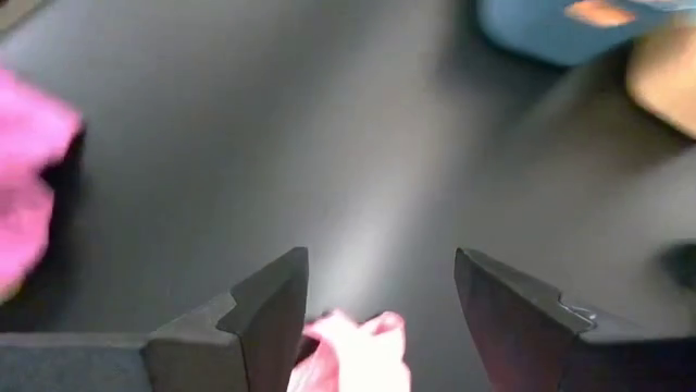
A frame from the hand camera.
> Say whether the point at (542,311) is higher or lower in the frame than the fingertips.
lower
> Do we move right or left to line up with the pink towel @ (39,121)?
left
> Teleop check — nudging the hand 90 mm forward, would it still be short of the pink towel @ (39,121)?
yes
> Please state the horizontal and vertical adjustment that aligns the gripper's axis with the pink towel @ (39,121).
left: 242 mm / up: 21 mm
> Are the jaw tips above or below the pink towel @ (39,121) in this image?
below
